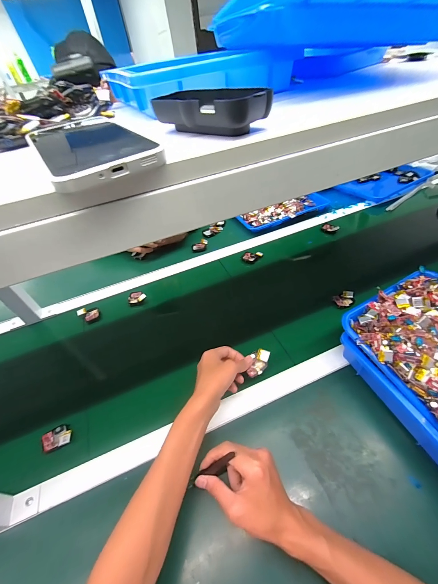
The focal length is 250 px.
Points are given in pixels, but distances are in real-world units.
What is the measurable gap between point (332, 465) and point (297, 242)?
0.596 m

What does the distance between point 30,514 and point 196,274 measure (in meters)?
0.565

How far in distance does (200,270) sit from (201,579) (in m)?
0.602

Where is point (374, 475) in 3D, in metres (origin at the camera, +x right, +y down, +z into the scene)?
(0.228, 0.270, 0.368)

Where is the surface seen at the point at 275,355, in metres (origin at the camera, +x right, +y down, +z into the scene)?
(0.122, 0.136, 0.537)

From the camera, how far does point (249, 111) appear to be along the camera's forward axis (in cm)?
19.1

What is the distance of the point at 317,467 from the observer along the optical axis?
38.4 cm

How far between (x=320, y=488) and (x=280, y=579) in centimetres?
11.4

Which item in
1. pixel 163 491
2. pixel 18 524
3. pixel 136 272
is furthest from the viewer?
pixel 136 272

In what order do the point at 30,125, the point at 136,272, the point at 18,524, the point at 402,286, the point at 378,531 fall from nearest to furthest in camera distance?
the point at 30,125 < the point at 378,531 < the point at 18,524 < the point at 402,286 < the point at 136,272

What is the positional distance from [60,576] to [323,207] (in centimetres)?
106.8

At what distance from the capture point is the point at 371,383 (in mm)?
440

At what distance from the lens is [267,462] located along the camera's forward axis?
1.078ft

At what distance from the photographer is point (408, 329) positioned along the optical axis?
1.376ft

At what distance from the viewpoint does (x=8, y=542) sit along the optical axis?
1.188 ft

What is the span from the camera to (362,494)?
35.9 centimetres

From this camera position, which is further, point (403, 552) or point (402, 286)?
point (402, 286)

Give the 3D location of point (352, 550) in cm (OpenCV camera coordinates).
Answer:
(15.5, 30.0, 29.1)

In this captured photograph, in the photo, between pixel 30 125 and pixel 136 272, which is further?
pixel 136 272

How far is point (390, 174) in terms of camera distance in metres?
1.013

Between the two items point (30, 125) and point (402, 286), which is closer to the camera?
point (30, 125)

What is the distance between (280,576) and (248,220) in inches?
32.37

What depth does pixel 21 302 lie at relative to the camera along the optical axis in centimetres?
62.1
